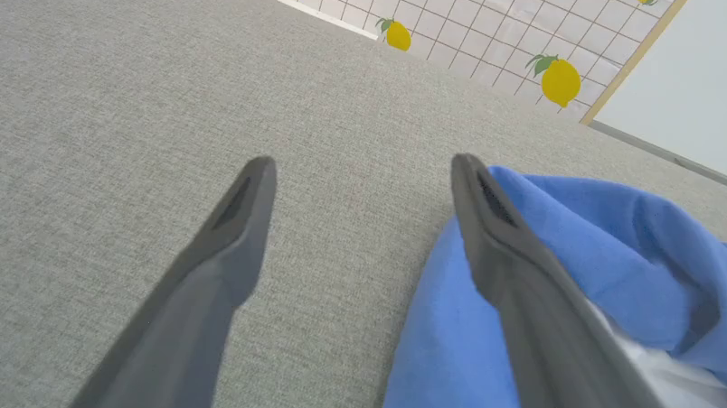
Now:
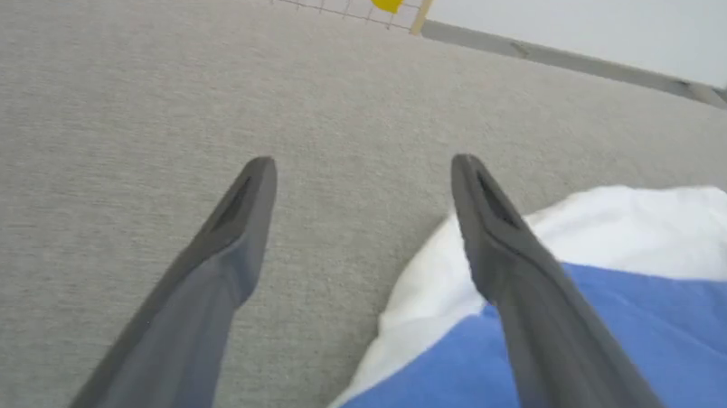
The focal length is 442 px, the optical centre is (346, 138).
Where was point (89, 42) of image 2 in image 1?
[372, 93]
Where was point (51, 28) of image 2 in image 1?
[345, 76]
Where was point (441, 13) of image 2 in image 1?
[611, 116]
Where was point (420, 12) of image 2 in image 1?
[591, 110]
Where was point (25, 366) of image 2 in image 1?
[360, 330]
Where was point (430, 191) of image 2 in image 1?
hidden
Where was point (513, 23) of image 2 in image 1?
[686, 141]
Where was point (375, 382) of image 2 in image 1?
out of view
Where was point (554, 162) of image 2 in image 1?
out of view
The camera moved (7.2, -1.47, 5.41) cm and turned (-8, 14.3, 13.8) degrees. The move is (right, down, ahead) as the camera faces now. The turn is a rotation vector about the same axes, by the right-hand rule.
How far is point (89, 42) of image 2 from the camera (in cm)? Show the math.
Match in image 1: (372, 93)
Lens distortion: small
Corrected for the turn = (372, 93) rotated by (8, -14.3, -13.8) degrees = (241, 37)
Parallax in x = 241 - 89 = 152 px
Pixels from centre = 241 - 346 = -105 px
Depth = (focal length × move right - pixels from centre × move ahead) / parallax = (442 × 7.2 - (-105) × 5.41) / 152 = (3182.4 - (-568.05)) / 152 = 3750.45 / 152 = 24.7 cm
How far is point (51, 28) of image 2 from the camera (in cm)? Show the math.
Match in image 1: (345, 76)
Lens distortion: small
Corrected for the turn = (345, 76) rotated by (8, -14.3, -13.8) degrees = (208, 24)
Parallax in x = 208 - 51 = 157 px
Pixels from centre = 208 - 346 = -138 px
Depth = (focal length × move right - pixels from centre × move ahead) / parallax = (442 × 7.2 - (-138) × 5.41) / 157 = (3182.4 - (-746.58)) / 157 = 3928.98 / 157 = 25.0 cm
